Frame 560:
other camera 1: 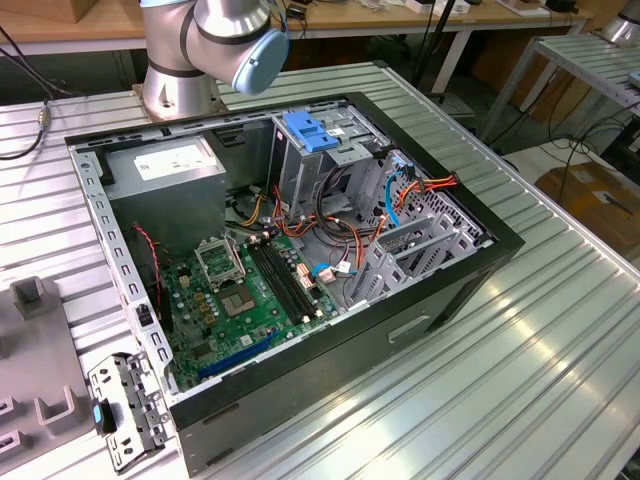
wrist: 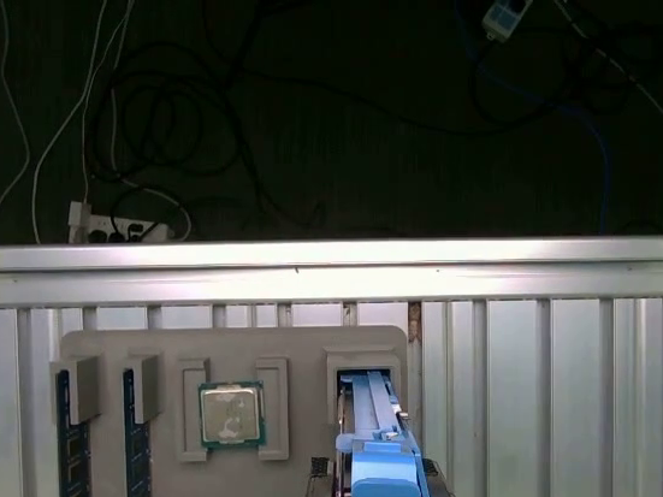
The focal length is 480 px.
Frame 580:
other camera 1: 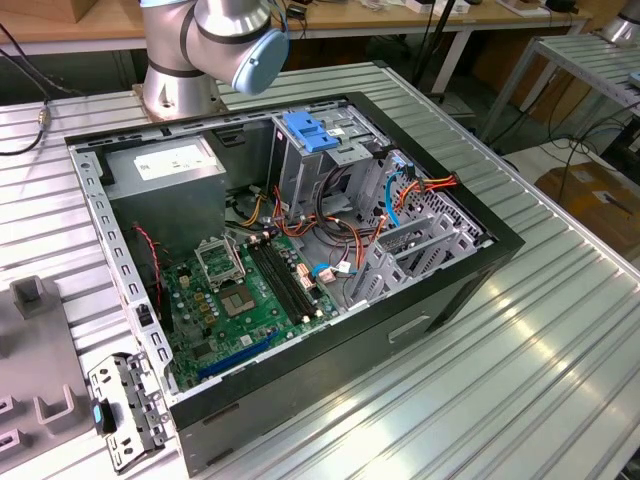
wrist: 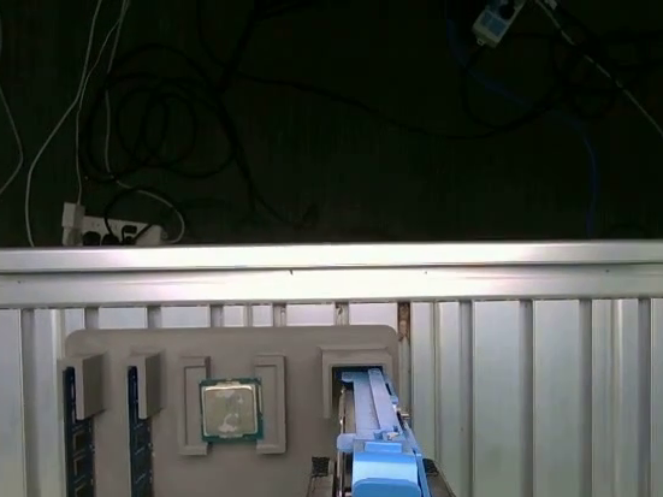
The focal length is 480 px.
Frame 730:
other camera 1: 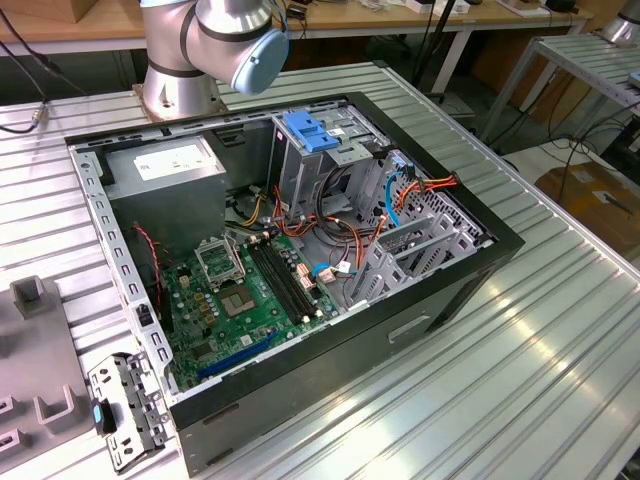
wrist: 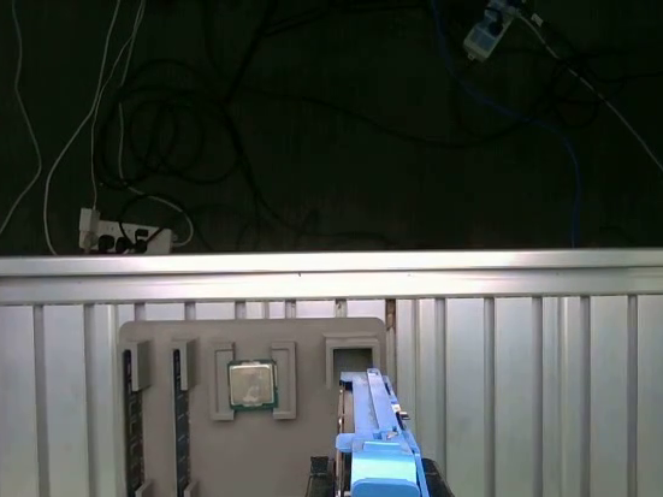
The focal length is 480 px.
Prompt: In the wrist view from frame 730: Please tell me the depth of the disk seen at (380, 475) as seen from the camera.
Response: 4.6 inches

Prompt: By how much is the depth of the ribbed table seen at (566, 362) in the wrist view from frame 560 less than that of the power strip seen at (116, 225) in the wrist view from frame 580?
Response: 32.6 inches

